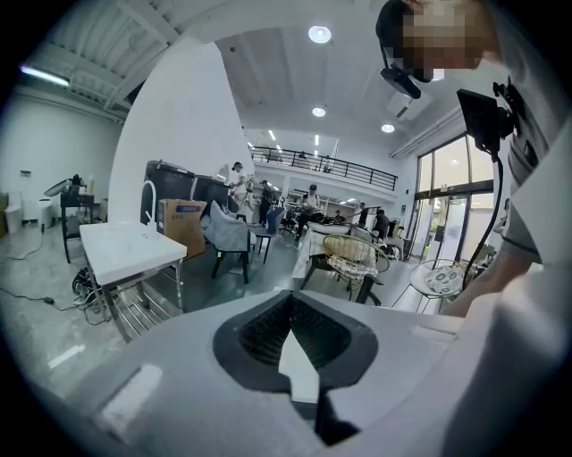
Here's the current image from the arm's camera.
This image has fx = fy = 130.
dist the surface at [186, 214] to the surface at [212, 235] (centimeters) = 50
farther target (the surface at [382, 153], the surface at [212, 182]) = surface at [382, 153]
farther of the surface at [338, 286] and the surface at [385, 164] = surface at [385, 164]
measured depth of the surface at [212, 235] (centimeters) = 115
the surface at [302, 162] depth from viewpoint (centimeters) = 630
